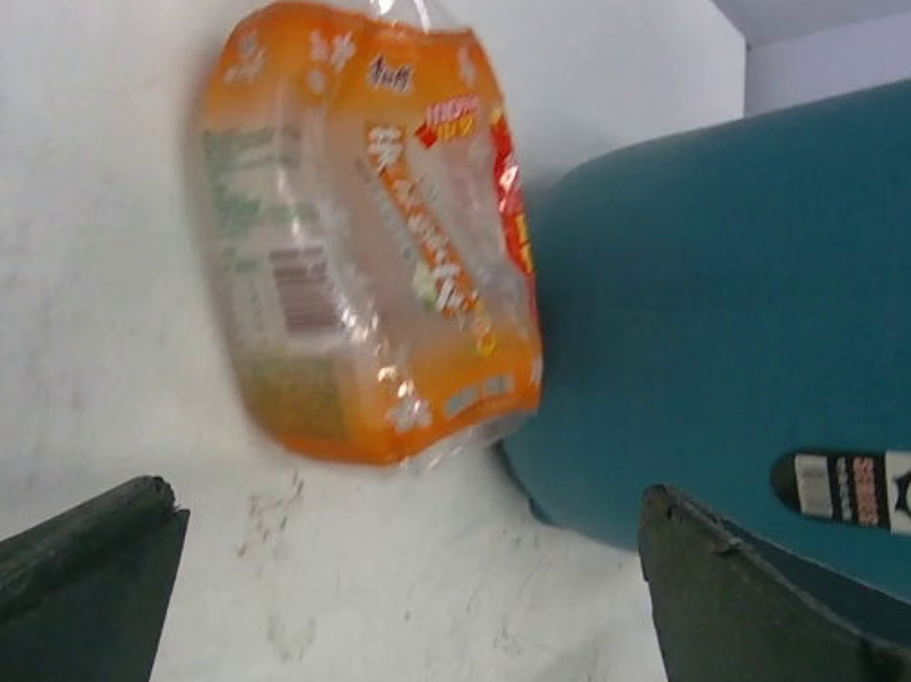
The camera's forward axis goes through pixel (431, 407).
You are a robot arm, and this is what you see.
### Assuming the axes x right, y down, z forward, what is the location of the label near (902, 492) in centimeters relative to the camera?
(14.9, 2.7, 24.6)

